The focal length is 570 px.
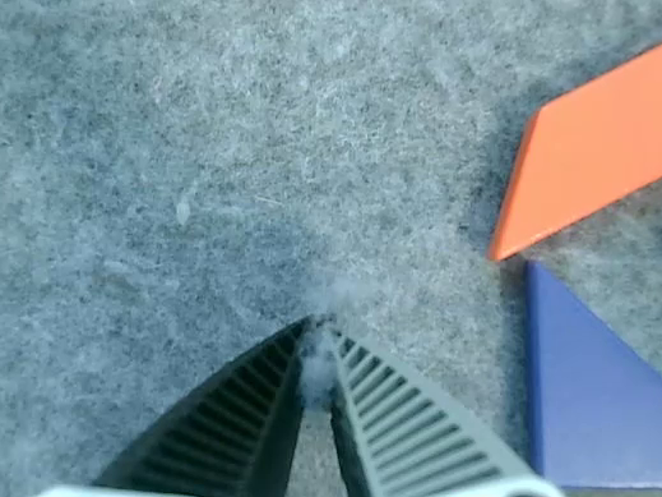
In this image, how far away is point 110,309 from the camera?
5.37 inches

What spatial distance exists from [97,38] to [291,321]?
8.3cm

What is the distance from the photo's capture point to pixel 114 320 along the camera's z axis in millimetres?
136

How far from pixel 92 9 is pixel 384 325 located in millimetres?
104

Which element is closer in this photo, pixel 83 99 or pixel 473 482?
pixel 473 482

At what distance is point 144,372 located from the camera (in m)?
0.14

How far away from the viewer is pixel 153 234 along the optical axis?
137mm

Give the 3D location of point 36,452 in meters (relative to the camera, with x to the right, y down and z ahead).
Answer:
(-0.069, 0.047, 0.136)

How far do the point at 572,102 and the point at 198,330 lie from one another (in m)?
0.10

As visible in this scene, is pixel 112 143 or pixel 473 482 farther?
pixel 112 143

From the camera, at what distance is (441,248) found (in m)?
0.13

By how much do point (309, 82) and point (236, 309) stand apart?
0.06 meters

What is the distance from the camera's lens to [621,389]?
11.7cm

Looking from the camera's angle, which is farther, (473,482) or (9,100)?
(9,100)

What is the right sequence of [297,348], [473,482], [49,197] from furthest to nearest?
[49,197] > [297,348] > [473,482]

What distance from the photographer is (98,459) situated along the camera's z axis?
0.442ft

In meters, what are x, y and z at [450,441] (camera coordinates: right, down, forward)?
(0.018, 0.029, 0.088)

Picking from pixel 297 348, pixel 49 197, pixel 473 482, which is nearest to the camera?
pixel 473 482

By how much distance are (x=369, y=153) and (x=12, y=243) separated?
8.8 centimetres

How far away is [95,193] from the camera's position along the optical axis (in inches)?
5.45

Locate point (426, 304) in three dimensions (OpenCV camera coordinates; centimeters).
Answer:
(2.2, 1.3, 13.1)

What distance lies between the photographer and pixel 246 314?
13.4 centimetres

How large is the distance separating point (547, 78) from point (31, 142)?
0.12m
